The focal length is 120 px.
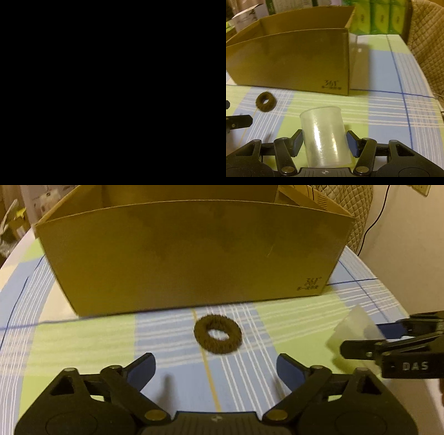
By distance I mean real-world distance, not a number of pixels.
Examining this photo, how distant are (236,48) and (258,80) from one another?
96 millimetres

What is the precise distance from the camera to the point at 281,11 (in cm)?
38.8

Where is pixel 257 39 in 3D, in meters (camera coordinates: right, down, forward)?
(-0.127, -0.086, 0.175)

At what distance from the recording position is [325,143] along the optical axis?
0.382 feet

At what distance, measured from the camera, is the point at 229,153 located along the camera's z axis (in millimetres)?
154

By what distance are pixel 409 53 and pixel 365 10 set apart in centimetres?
20.6

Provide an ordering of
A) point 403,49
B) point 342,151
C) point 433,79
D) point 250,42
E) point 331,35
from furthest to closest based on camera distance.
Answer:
point 433,79 > point 403,49 > point 250,42 > point 331,35 > point 342,151

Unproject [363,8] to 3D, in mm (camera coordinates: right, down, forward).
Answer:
(104, -283, 374)

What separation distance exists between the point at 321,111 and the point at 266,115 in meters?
0.149

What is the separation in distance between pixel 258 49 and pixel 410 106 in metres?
0.301

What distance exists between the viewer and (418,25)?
44.2 centimetres

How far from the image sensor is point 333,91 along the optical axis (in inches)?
9.42

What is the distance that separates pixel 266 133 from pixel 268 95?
0.085 meters

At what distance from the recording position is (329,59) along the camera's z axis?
18.7 centimetres

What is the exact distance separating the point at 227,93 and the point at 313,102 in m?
0.279

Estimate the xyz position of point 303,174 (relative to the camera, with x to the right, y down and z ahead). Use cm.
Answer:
(-1.4, 4.0, 4.9)

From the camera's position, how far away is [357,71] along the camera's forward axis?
292mm

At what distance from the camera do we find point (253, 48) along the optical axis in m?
0.190

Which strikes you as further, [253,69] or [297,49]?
[253,69]

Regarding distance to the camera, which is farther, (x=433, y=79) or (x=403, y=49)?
(x=433, y=79)

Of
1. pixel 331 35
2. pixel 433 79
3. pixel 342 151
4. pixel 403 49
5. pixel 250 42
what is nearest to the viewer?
pixel 342 151

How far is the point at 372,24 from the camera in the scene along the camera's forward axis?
0.422 metres

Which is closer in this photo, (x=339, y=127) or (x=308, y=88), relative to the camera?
(x=339, y=127)
